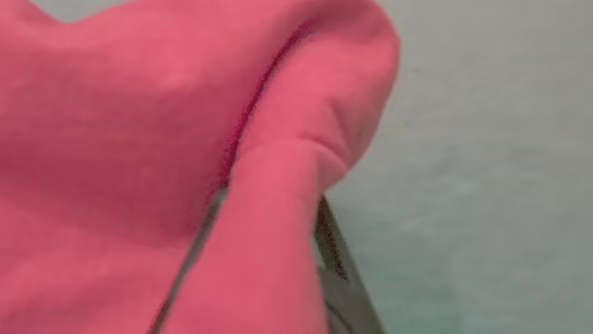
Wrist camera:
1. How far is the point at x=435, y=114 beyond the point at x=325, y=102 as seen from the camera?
approximately 8.8 cm
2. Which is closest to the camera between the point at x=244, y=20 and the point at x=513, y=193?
the point at x=244, y=20
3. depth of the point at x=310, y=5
approximately 10.1 cm
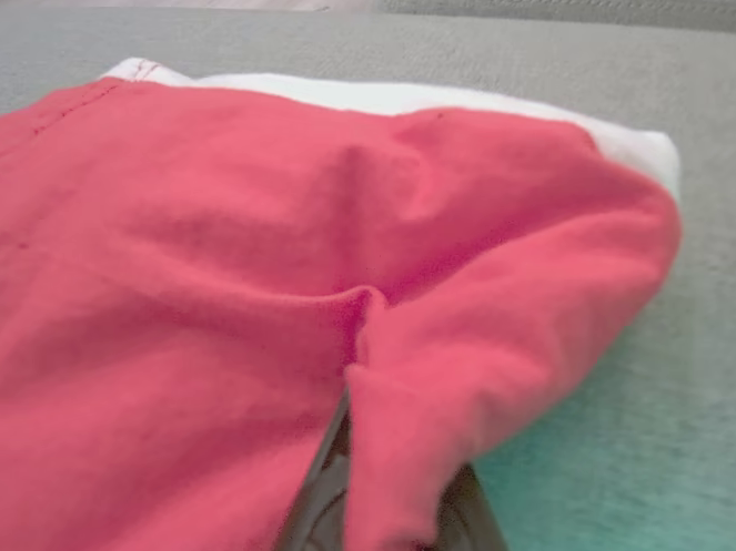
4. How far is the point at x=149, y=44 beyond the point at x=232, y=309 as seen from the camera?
approximately 16.8 cm
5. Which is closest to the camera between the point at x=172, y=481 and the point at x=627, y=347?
the point at x=172, y=481
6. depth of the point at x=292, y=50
approximately 24.8 cm
